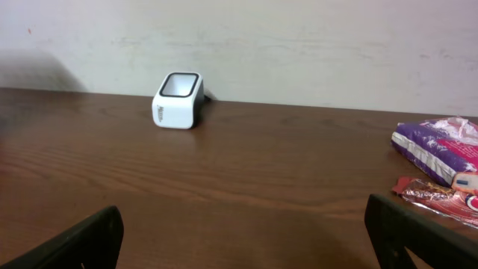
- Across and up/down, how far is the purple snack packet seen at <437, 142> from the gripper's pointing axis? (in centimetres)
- right 29.7 cm, down 8.9 cm
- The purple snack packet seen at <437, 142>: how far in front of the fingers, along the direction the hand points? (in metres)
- around 0.251 m
